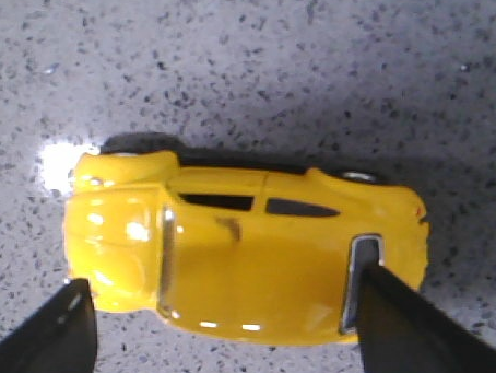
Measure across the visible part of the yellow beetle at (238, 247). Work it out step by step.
Physical size ~ 10.1 cm
Endpoints: (65, 222), (423, 274)
Size in pixels = sqrt((423 - 65)**2 + (274 - 222)**2) = 362 px
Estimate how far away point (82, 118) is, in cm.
17.1
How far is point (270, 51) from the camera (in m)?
0.159
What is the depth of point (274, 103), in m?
0.162
